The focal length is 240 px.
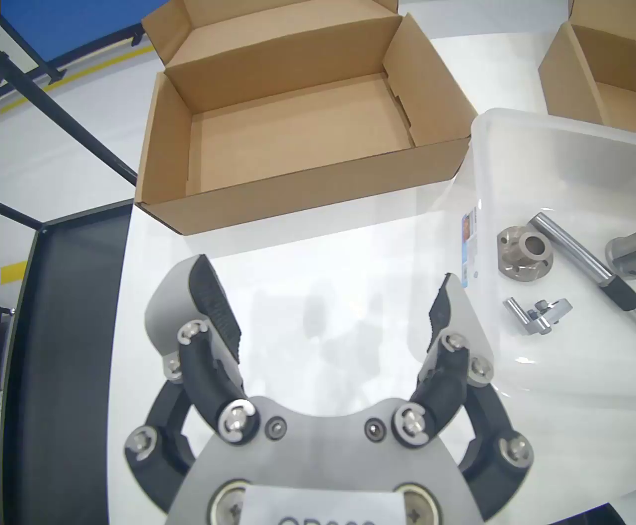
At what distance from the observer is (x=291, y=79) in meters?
0.329

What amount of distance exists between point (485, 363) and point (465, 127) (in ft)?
0.775

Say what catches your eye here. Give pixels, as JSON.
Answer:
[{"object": "clear plastic tray", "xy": [517, 164]}]

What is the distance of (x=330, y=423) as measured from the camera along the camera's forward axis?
61 mm

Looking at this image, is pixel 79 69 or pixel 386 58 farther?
pixel 79 69

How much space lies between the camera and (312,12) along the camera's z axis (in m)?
0.340

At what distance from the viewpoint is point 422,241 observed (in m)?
0.241

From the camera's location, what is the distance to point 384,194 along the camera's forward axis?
26.1 cm

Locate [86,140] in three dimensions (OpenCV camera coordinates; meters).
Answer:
(-0.386, -0.210, 0.374)

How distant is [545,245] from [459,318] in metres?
0.201

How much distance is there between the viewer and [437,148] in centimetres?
21.3

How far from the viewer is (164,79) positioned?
284 mm

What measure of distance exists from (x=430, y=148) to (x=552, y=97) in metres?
0.242

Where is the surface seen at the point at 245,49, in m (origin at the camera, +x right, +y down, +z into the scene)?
(-0.088, -0.273, 0.288)

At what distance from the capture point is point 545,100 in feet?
0.933

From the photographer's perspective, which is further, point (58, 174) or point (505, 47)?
point (58, 174)

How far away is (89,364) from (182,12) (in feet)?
1.887
